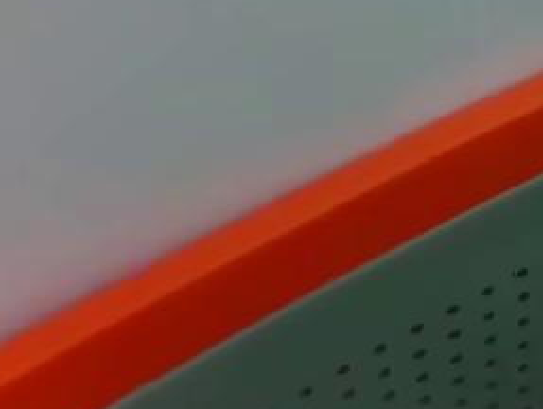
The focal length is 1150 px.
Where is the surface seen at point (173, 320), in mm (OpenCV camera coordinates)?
(-19, 23, 232)

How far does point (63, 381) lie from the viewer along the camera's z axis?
0.227m

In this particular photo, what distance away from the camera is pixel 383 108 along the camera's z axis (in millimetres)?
239

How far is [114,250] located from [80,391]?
0.028 metres

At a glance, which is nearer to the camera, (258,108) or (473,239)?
(258,108)

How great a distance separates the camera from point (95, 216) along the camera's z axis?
0.735 feet

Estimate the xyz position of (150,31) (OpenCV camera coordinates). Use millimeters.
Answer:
(-21, -30, 203)

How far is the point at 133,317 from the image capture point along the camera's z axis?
0.226m

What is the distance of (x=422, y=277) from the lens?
0.261 metres

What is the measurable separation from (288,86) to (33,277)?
6.1cm

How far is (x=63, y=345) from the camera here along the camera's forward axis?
22.3 centimetres

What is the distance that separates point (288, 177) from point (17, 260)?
5.5 centimetres

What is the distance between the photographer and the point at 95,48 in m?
0.201

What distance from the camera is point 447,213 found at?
0.253 metres

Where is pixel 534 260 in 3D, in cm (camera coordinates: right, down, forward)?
(6.4, 1.4, 27.9)

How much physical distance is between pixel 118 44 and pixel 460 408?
15.2cm

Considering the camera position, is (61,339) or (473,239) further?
(473,239)

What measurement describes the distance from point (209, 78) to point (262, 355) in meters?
0.067

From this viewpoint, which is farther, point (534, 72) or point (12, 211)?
point (534, 72)

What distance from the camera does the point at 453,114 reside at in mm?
247

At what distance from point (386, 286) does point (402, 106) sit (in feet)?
0.139
